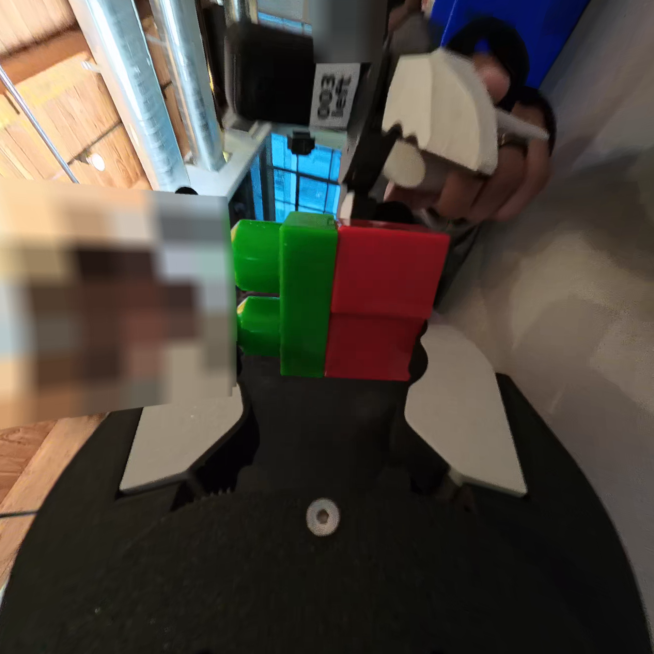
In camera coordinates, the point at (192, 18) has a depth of 2566 mm.
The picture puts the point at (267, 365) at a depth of 411 mm.
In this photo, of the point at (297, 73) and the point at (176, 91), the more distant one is the point at (176, 91).
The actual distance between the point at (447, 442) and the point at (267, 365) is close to 366 mm.
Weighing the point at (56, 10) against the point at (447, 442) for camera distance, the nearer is the point at (447, 442).
